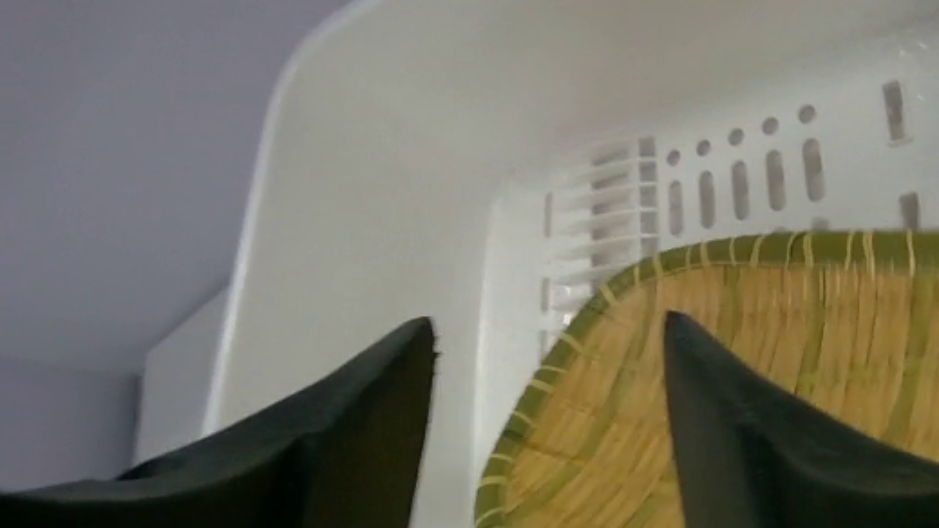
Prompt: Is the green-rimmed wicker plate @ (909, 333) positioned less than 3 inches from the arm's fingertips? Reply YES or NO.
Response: NO

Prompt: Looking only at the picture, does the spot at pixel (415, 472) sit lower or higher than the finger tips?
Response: In the picture, the spot at pixel (415, 472) appears lower than the finger tips.

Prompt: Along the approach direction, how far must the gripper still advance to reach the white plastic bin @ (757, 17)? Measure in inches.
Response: Close to 8.0 inches.

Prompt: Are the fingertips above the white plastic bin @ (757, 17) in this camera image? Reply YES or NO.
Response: NO.

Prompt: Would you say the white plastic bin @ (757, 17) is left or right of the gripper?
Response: Hmm, right.

